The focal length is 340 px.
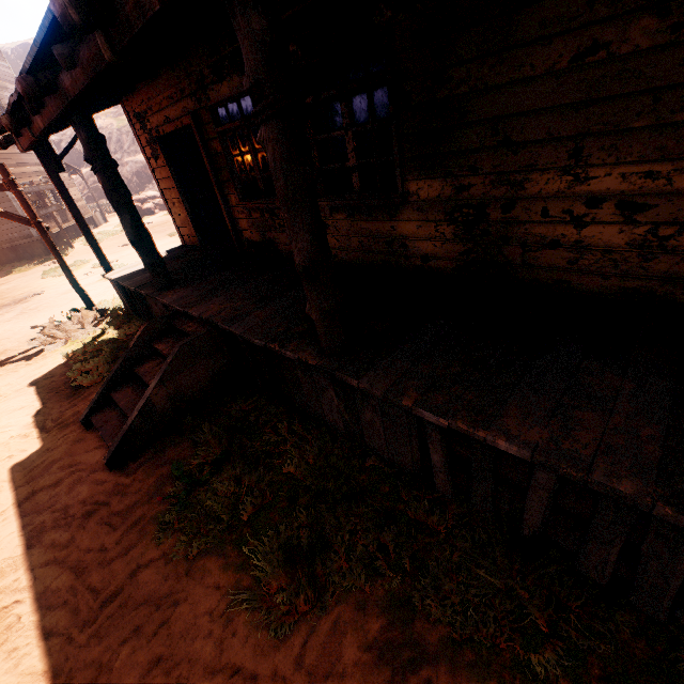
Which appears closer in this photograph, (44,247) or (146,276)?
(146,276)

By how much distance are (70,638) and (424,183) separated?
4.86 meters

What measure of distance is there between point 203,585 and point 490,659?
2000mm

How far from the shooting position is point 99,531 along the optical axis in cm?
318

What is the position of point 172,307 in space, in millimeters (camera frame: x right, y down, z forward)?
(-2506, -514, 5059)

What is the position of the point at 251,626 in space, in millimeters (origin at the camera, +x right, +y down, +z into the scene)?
(-609, 1921, 2307)

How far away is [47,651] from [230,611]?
133 cm

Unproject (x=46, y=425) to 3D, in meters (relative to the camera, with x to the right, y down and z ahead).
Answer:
(-4.16, 1.18, 4.81)

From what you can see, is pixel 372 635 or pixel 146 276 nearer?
pixel 372 635

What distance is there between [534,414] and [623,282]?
1.68 meters

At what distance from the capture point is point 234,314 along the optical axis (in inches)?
166

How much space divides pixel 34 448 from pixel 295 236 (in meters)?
4.65

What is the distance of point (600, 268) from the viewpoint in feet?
9.50

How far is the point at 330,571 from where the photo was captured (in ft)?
8.20

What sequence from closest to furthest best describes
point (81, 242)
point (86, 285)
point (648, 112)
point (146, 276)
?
point (648, 112) < point (146, 276) < point (86, 285) < point (81, 242)

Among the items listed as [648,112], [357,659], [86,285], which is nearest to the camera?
[357,659]

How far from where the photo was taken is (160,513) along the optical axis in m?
3.21

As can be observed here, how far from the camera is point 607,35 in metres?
2.22

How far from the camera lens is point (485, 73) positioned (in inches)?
108

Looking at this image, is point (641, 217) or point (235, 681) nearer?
point (235, 681)

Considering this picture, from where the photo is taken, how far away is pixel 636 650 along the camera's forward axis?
1870mm

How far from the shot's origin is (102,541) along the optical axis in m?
3.08

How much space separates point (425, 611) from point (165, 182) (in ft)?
28.7
